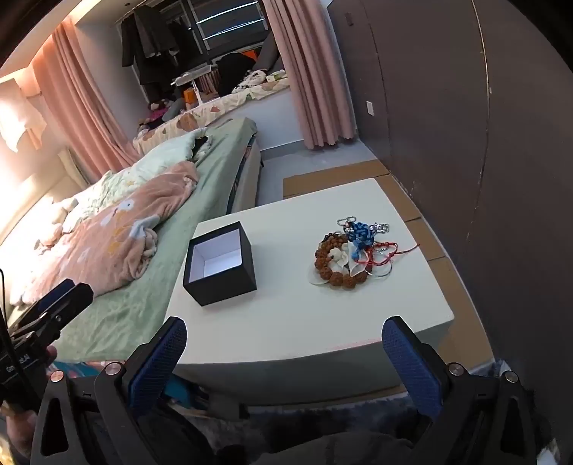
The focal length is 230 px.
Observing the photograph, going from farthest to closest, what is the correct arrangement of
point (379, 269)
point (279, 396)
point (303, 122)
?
1. point (303, 122)
2. point (279, 396)
3. point (379, 269)

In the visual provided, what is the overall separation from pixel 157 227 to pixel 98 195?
3.064 feet

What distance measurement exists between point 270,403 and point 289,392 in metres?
0.182

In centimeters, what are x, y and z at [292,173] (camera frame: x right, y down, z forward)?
(4.3, -41.7, 162.0)

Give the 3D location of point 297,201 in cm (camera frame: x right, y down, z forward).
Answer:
(2.5, -6.7, 50.6)

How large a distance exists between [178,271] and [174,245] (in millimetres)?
100

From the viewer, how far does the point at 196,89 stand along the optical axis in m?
1.593

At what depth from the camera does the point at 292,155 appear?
1.877 m

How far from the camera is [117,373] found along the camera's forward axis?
0.054m

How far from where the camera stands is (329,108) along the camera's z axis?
1.534 metres

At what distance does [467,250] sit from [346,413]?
0.638 m

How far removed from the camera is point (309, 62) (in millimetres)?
1297

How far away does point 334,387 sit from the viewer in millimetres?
366

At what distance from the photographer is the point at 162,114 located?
205.5 centimetres

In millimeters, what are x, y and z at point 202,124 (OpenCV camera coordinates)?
(-681, -899, 1690)

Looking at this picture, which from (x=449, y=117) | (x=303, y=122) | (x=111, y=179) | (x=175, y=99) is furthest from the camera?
(x=175, y=99)

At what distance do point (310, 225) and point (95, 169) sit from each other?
245.2 cm

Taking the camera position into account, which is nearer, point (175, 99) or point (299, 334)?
point (299, 334)

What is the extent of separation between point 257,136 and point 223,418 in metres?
1.868

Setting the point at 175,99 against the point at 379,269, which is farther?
the point at 175,99

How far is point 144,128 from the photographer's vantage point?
187.5cm

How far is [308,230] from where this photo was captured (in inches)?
16.77

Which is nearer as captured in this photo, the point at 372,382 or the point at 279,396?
the point at 372,382
